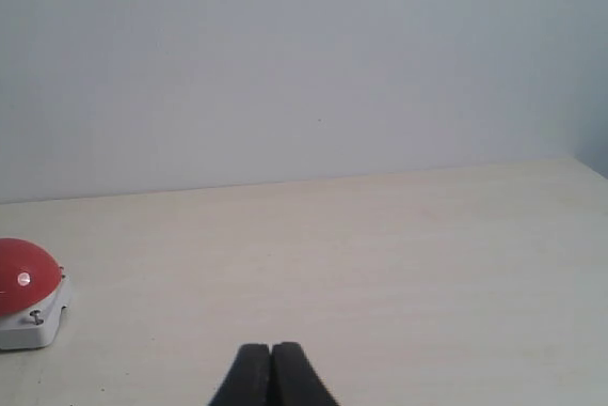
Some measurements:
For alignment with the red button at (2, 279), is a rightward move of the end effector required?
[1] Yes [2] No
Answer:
2
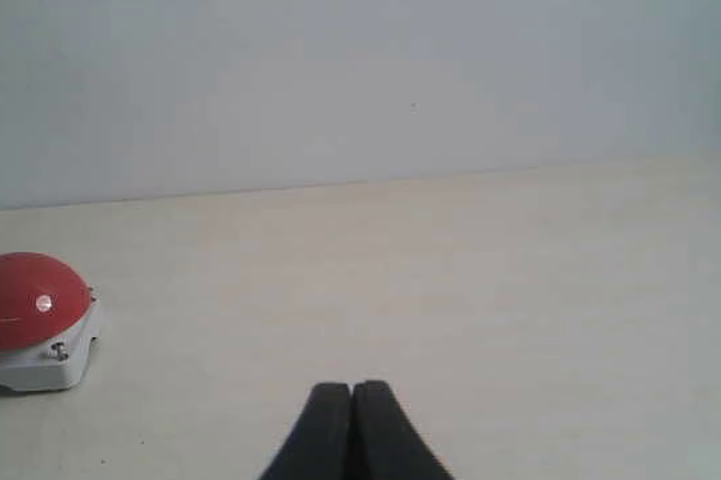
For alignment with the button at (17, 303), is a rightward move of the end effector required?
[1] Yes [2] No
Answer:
2
